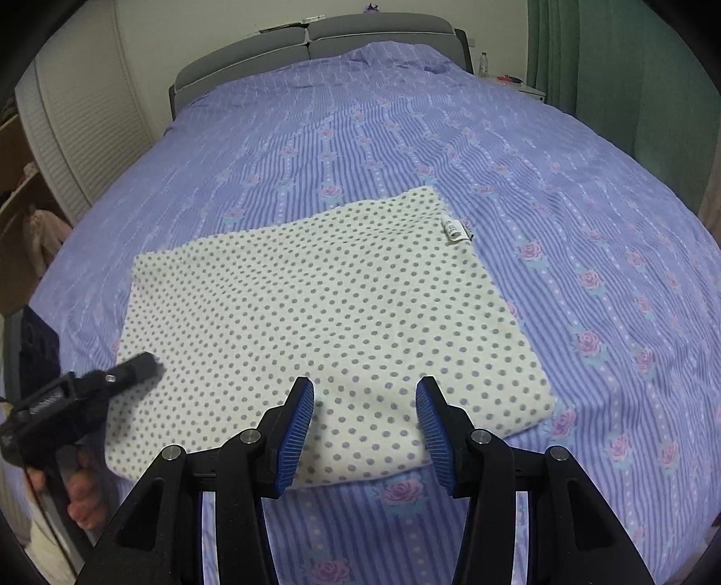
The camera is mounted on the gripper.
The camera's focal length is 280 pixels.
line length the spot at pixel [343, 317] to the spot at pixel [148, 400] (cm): 15.2
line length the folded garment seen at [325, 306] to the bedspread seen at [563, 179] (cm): 33.3
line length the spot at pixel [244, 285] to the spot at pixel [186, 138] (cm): 83.8
